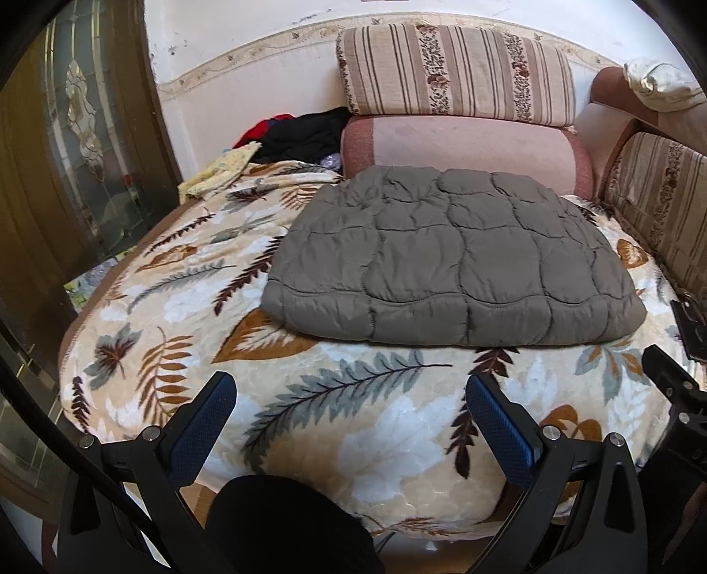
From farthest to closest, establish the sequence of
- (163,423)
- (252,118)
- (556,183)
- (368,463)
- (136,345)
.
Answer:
(252,118)
(556,183)
(136,345)
(163,423)
(368,463)

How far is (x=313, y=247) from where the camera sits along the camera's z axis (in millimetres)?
327

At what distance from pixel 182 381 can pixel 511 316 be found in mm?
390

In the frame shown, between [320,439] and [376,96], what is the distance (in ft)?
2.657

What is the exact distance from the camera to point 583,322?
0.228m

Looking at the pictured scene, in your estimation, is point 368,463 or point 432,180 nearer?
point 368,463

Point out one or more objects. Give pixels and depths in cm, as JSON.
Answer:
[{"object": "pink bolster", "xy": [469, 150], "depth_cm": 61.9}, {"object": "leaf-patterned blanket", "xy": [354, 398], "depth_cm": 26.3}, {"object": "striped floral cushion", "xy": [455, 71], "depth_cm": 53.6}]

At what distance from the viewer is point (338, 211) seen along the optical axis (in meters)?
0.382

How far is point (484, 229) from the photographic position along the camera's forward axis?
0.288 metres

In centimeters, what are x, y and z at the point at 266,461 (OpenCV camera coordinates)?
(-8.6, 16.7, 22.6)

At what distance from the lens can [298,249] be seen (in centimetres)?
33.1

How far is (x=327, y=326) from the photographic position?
0.286 meters

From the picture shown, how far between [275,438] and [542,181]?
34.17 inches

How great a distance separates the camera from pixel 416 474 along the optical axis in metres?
0.202

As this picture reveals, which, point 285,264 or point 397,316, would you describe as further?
point 285,264

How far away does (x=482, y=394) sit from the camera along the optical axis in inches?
3.73

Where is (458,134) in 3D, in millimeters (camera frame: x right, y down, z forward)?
(296, -444, 617)

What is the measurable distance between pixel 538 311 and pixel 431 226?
15.8 cm
